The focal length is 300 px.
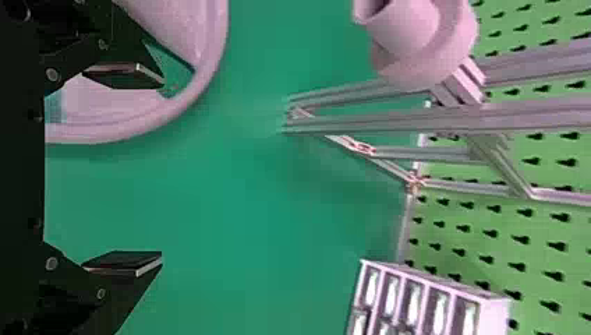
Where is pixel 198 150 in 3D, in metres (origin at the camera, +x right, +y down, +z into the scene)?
(-0.120, -0.025, 0.368)

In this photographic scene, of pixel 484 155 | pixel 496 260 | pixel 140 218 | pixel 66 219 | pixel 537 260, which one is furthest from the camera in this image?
pixel 496 260

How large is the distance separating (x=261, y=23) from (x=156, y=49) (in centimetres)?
15.2

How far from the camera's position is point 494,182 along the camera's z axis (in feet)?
1.946

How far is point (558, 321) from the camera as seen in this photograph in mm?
472

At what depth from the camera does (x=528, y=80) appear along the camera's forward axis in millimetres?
233

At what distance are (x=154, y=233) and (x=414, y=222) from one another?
1.800ft

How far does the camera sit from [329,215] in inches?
20.82

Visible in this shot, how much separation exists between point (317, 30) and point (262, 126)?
0.618ft

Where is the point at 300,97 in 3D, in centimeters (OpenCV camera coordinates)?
(0.5, -10.6, 43.5)

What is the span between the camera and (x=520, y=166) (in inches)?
22.11

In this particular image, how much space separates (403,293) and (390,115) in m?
0.346

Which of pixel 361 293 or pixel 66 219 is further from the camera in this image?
pixel 361 293

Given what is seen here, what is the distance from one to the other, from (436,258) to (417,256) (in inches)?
1.64

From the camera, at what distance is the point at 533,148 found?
55.6 cm

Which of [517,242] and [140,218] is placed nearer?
[140,218]

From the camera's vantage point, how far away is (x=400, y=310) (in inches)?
20.06

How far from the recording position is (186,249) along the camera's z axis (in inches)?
14.35

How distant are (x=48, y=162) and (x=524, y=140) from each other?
0.729 meters

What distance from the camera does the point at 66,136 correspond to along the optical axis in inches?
9.71

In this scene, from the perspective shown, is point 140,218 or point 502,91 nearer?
point 140,218

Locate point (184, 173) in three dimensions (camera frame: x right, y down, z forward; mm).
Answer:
(-134, 4, 358)

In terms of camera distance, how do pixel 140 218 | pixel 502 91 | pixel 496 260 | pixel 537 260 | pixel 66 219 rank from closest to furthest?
1. pixel 66 219
2. pixel 140 218
3. pixel 537 260
4. pixel 496 260
5. pixel 502 91
